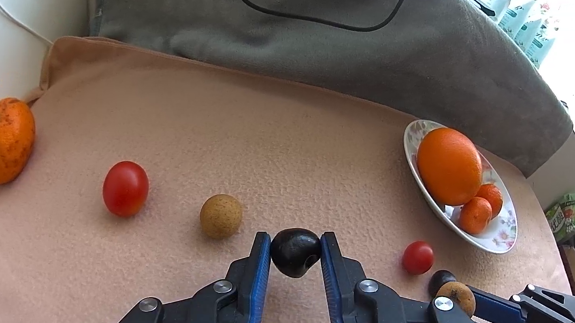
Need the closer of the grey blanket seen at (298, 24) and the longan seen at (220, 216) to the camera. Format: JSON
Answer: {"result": "longan"}
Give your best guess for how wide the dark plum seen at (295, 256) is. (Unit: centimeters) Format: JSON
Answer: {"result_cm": 2.4}
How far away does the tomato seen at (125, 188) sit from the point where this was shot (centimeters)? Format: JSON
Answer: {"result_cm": 11.6}
